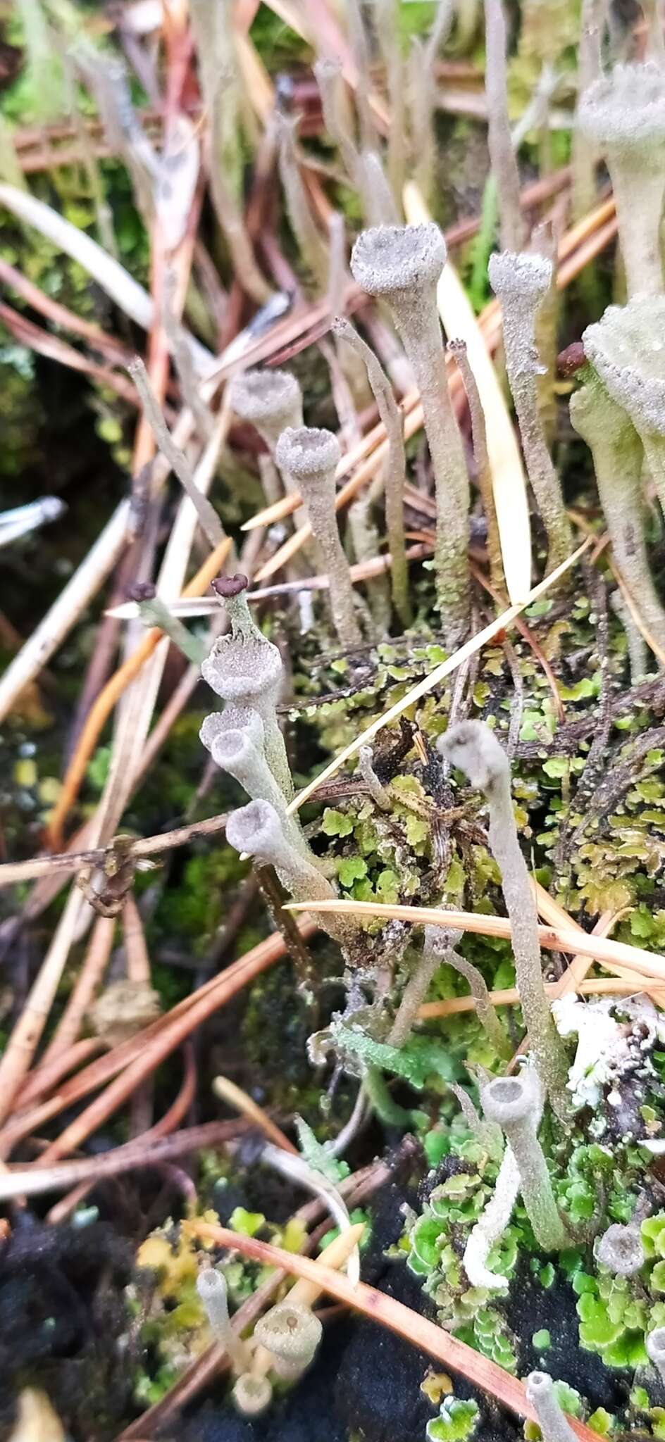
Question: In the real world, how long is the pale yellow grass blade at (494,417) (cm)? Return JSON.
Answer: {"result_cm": 2.6}

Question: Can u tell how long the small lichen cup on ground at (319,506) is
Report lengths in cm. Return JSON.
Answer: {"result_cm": 1.3}

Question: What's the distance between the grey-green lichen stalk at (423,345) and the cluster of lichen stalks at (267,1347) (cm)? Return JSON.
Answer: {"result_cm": 5.2}

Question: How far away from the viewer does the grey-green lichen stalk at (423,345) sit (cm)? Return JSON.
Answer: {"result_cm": 7.5}

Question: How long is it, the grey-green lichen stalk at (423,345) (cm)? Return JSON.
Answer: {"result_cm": 2.2}

